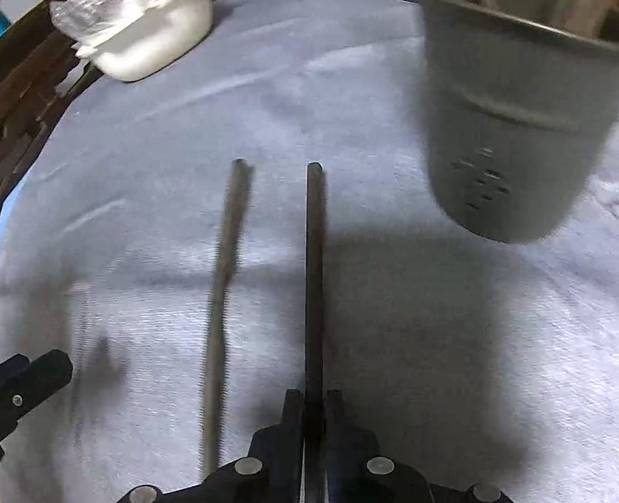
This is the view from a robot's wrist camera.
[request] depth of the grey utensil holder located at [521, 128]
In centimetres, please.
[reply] Approximately 8.2 cm.
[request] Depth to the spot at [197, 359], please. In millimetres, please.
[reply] Roughly 146 mm from the viewpoint.
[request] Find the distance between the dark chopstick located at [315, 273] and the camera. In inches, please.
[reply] I'd say 5.8 in.
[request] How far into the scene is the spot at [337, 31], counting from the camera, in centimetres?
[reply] Somewhere near 26.5 cm.
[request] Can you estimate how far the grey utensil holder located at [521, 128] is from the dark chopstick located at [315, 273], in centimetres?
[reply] I'd say 10.0 cm.
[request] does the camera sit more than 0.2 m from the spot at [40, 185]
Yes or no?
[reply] yes
